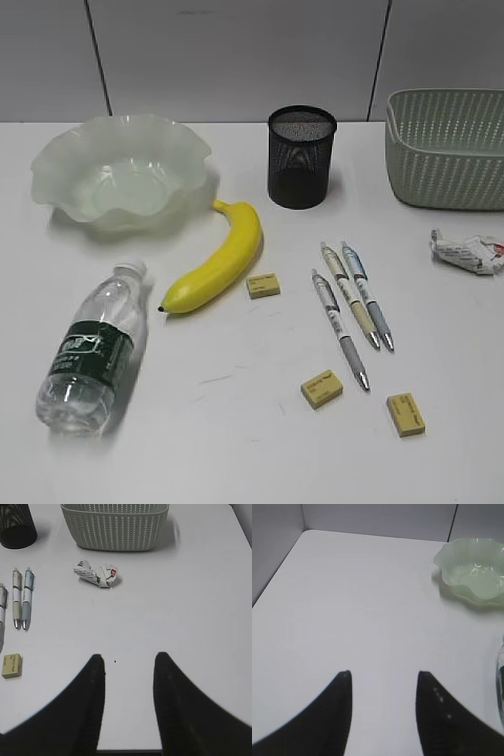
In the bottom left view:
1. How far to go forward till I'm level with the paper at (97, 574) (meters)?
0.335 m
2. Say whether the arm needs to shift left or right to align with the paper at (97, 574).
left
